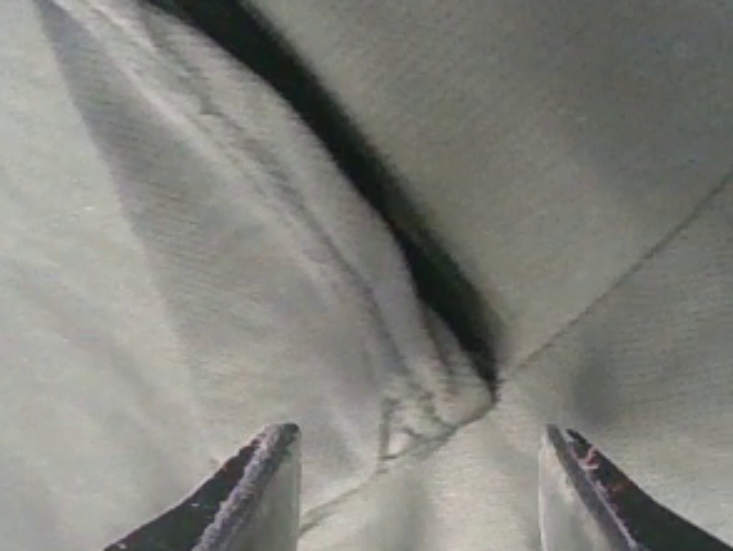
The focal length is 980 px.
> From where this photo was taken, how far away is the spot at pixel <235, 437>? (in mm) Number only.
203
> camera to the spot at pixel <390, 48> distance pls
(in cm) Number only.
14
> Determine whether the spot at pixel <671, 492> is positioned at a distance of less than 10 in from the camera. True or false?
True.
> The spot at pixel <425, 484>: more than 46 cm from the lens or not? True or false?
False.
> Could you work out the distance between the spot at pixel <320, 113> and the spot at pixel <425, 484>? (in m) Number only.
0.08
